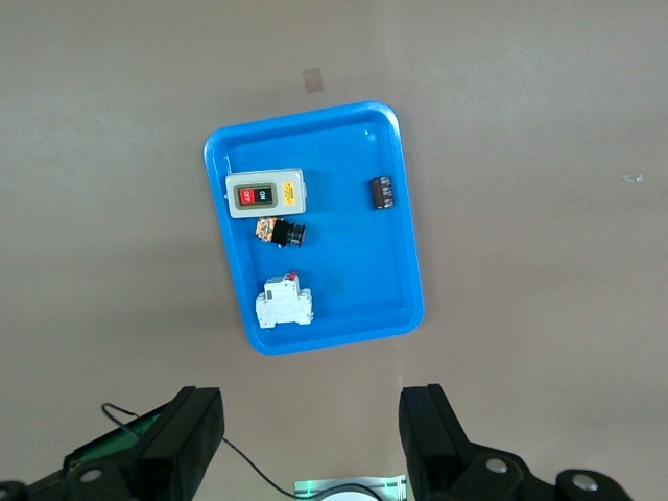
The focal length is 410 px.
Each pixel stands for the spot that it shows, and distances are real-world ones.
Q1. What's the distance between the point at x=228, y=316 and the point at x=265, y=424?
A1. Around 0.196 metres.

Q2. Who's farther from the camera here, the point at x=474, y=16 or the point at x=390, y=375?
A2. The point at x=390, y=375.

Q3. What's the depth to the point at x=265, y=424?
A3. Around 0.663 metres.

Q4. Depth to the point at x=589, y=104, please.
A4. Around 0.553 metres.

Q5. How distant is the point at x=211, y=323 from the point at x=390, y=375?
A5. Around 0.293 metres.

